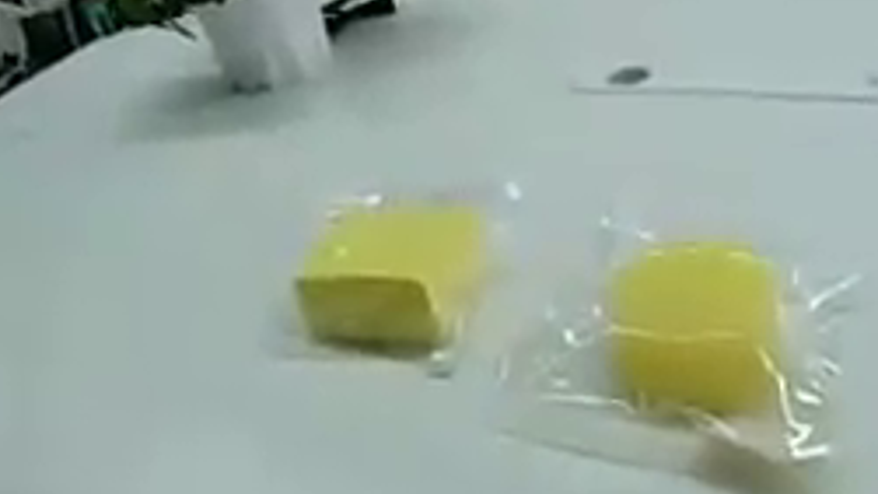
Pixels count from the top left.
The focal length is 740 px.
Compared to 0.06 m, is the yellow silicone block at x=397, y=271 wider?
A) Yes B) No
A) Yes
